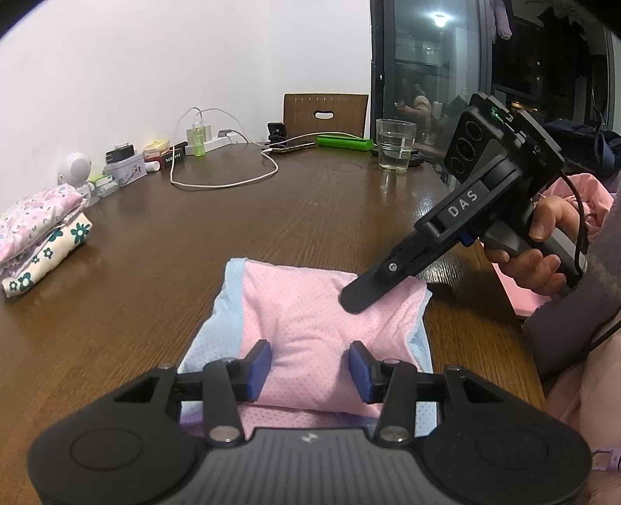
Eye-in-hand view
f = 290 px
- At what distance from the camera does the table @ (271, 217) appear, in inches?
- 14.0 in
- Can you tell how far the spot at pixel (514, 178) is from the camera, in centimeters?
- 13.3 cm
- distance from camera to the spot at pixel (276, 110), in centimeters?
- 136.5 cm
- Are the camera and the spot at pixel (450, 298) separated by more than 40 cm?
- no
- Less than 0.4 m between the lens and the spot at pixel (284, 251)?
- yes
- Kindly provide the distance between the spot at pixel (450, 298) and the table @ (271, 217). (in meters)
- 0.234 m
